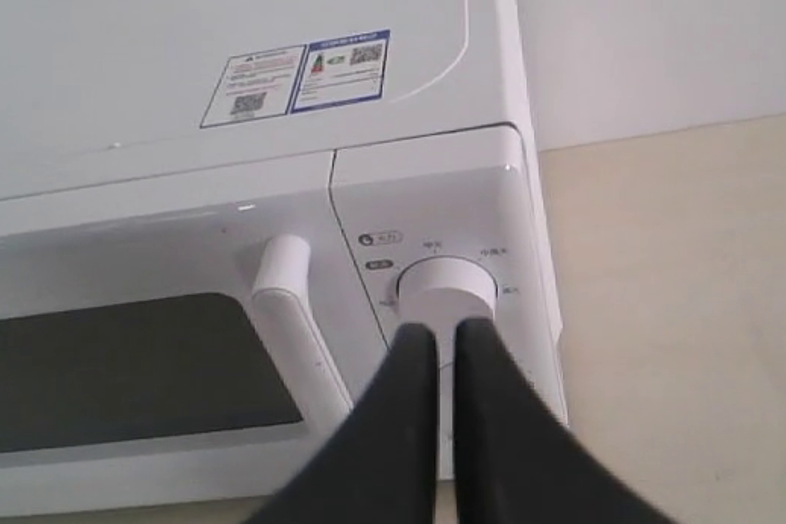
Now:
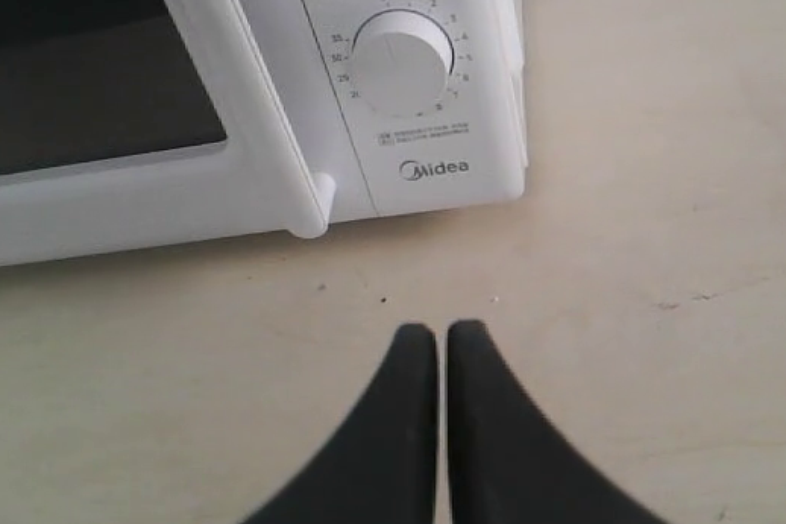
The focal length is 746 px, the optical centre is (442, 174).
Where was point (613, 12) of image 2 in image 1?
[625, 209]
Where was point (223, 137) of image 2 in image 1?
[303, 422]
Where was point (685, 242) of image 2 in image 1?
[711, 518]
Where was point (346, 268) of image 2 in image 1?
hidden
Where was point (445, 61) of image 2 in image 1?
hidden
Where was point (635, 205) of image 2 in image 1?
[664, 468]
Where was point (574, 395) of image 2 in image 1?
out of view
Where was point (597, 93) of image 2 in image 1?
[618, 317]
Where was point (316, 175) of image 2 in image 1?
hidden
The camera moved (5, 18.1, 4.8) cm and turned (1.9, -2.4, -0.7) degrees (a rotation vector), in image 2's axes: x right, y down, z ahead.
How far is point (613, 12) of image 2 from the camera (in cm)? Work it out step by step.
Match in image 1: (625, 209)
Lens distortion: small
Corrected for the turn = (625, 209) rotated by (-1.9, 2.4, 0.7) degrees = (658, 237)
Shift in y = 237 - 12 = 225 px
Pixels from centre = 237 - 174 = 63 px
Depth = (focal length × move down - pixels from centre × move ahead) / shift = (746 × 18.1 - 63 × 4.8) / 225 = (13502.6 - 302.4) / 225 = 13200.2 / 225 = 58.7 cm
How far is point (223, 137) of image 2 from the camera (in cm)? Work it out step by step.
Match in image 1: (303, 422)
Lens distortion: small
Corrected for the turn = (303, 422) rotated by (-1.9, 2.4, 0.7) degrees = (331, 446)
Shift in y = 446 - 137 = 309 px
Pixels from centre = 446 - 174 = 272 px
Depth = (focal length × move down - pixels from centre × move ahead) / shift = (746 × 18.1 - 272 × 4.8) / 309 = (13502.6 - 1305.6) / 309 = 12197 / 309 = 39.5 cm
